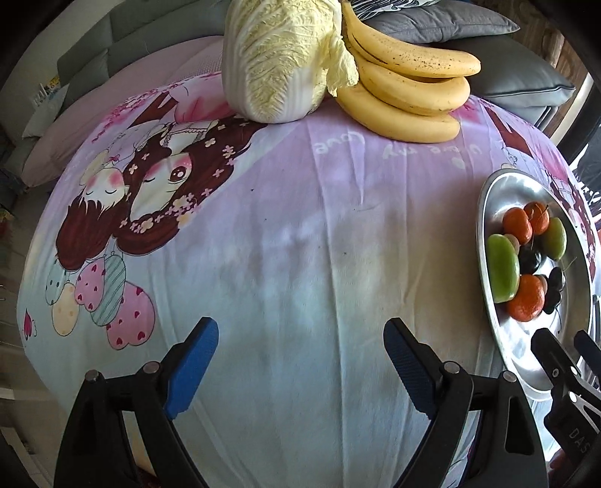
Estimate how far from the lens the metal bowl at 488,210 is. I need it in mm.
158 mm from the camera.
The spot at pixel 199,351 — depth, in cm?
Approximately 8.9 cm.
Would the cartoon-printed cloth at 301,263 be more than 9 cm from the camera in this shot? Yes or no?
Yes
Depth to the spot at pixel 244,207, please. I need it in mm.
The depth is 187 mm.
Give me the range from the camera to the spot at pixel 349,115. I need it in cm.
That's 21.9 cm.
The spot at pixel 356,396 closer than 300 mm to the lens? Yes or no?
Yes
